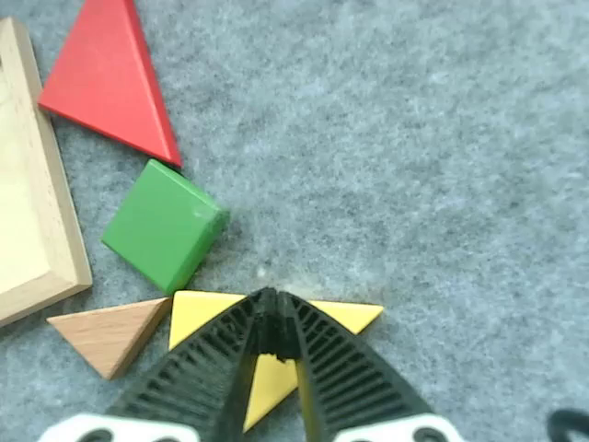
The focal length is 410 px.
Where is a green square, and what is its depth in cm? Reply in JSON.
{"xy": [167, 225], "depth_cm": 14.2}
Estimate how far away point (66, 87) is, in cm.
16.2
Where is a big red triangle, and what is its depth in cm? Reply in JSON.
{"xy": [101, 87], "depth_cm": 15.7}
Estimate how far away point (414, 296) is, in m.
0.129
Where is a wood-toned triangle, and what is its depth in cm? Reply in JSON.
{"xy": [109, 336], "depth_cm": 14.3}
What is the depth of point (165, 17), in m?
0.167
